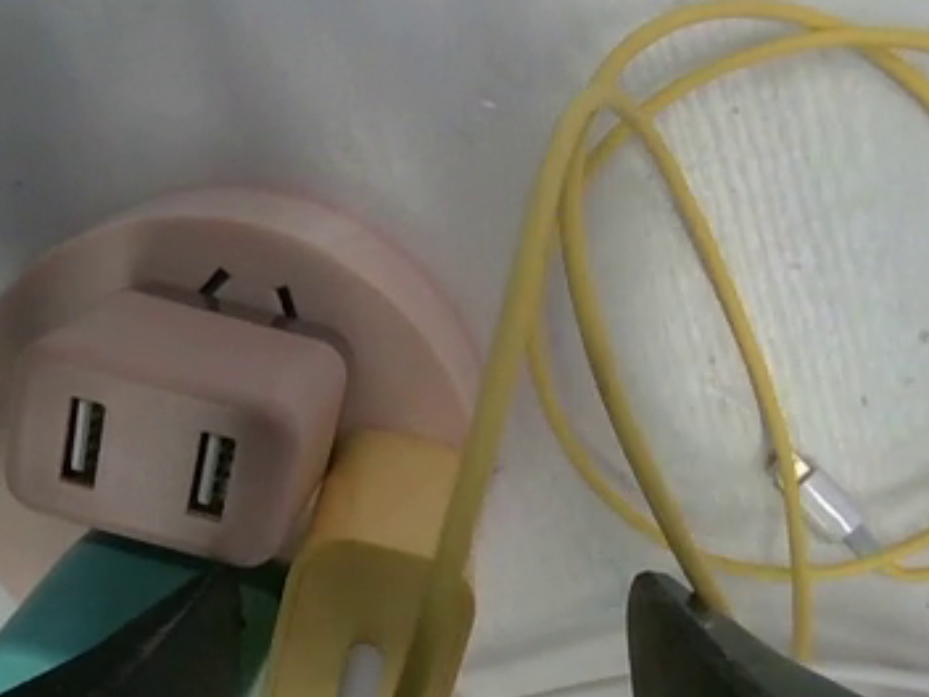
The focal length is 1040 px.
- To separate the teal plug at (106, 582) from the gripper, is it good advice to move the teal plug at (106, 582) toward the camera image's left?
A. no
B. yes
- B
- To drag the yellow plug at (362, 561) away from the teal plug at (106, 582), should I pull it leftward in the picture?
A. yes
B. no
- B
